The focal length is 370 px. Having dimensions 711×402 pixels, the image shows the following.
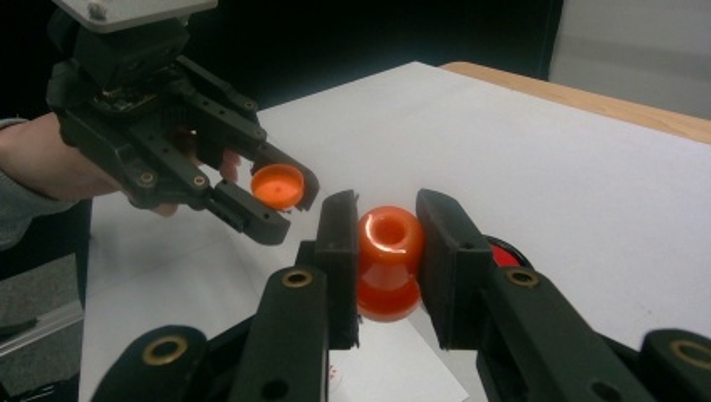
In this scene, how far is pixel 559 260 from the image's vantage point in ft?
0.777

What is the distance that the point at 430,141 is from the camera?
0.387 metres

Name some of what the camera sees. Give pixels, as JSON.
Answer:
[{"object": "orange bottle", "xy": [386, 262]}]

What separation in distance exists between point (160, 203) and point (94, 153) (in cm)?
3.8

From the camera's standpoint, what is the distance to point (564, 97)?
0.469 metres

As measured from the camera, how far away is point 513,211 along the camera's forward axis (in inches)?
11.09

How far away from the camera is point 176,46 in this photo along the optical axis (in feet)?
0.570

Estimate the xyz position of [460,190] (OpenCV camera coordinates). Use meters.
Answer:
(0.090, -0.009, 0.313)

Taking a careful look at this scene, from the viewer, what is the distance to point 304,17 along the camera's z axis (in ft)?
2.114

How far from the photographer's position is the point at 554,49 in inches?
61.28

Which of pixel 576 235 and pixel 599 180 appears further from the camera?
pixel 599 180

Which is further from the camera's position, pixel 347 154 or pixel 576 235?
pixel 347 154

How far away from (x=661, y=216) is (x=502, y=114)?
0.200 meters

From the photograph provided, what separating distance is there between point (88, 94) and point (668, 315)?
1.042 feet

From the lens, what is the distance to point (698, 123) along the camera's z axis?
387 millimetres

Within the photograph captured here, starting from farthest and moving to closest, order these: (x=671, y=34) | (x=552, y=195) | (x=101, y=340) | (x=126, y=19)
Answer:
1. (x=671, y=34)
2. (x=552, y=195)
3. (x=101, y=340)
4. (x=126, y=19)

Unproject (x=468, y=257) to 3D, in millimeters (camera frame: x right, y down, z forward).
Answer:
(22, 11, 69)

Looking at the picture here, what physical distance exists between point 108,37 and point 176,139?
0.086 m
